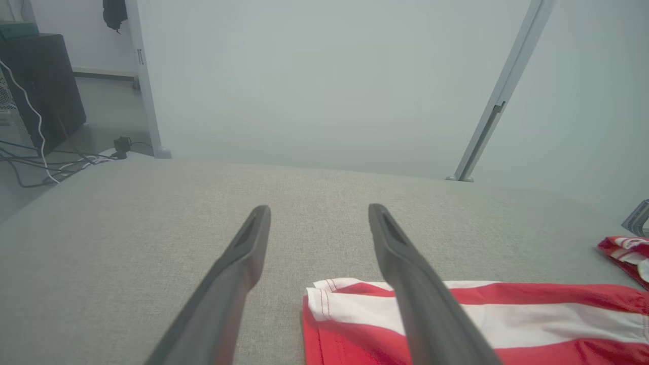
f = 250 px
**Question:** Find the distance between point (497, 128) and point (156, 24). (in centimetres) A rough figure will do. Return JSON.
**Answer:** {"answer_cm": 103}

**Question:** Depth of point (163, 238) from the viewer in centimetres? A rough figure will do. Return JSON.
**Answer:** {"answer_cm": 28}

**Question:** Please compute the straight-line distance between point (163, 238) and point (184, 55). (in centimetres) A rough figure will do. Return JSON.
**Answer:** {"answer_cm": 57}

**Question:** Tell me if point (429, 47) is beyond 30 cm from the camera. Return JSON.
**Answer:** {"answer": true}

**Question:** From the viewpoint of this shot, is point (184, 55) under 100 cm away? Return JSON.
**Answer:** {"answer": true}

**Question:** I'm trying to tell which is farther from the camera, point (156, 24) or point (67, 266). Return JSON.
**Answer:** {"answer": "point (156, 24)"}

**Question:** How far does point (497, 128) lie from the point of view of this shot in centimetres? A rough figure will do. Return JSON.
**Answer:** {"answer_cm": 80}

